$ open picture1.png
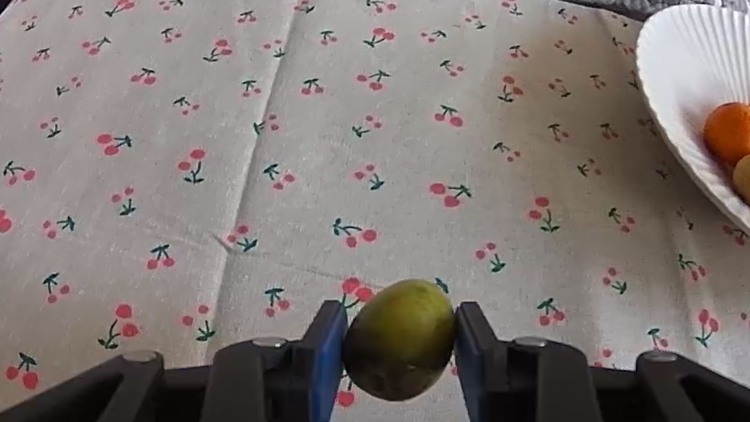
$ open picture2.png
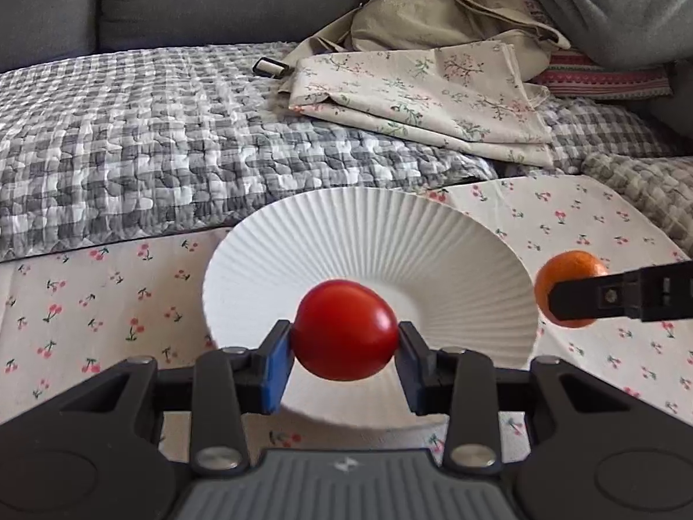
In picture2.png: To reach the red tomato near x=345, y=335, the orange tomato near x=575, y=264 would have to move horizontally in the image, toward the left.
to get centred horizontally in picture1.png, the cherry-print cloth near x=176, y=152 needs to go right.
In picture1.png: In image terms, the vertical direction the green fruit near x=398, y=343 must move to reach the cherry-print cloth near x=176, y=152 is up.
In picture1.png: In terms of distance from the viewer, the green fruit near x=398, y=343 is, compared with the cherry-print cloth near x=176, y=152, closer.
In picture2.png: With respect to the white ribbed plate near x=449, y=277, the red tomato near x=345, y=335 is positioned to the left in the frame.
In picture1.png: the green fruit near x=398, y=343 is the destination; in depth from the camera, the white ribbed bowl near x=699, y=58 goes closer
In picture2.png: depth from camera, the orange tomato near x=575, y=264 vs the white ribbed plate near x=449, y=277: closer
